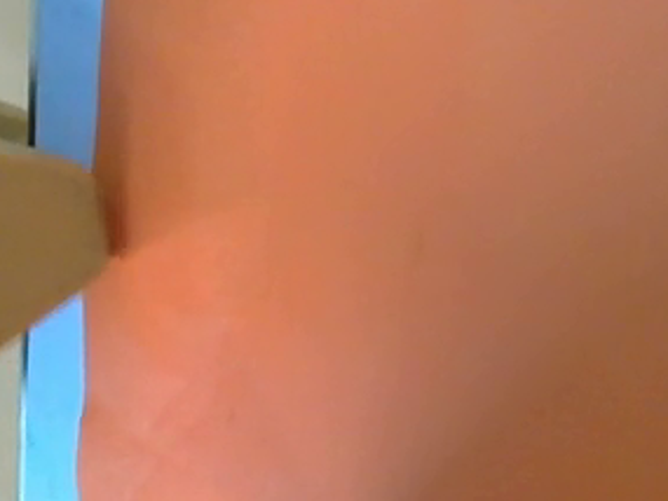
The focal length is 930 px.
* **the spot at pixel x=401, y=8 z-depth:** 0.099 metres
* **distance from camera to the spot at pixel x=80, y=235:** 0.114 metres
* **the spot at pixel x=662, y=228-to-spot at pixel x=362, y=296 depth gap:** 0.023 metres
* **the spot at pixel x=556, y=382 range from camera:** 0.084 metres
* **the spot at pixel x=312, y=216 range from camera:** 0.106 metres
* **estimated depth of the spot at pixel x=64, y=176:** 0.112 metres
